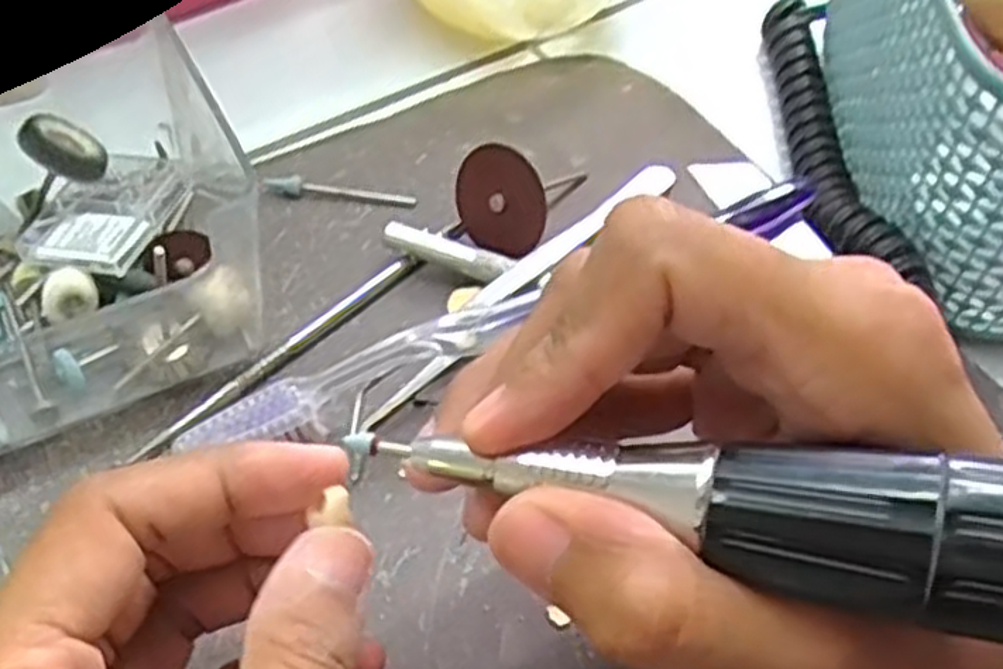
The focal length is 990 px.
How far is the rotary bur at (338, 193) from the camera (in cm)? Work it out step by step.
Edges: (261, 185), (415, 199)
True size ≈ 4.9 cm
Size in pixels = √((415 - 261)² + (199 - 185)²) = 155 px
Distance from the camera = focal length · true size / size in pixels = 990 · 4.9 / 155 = 31.3 cm
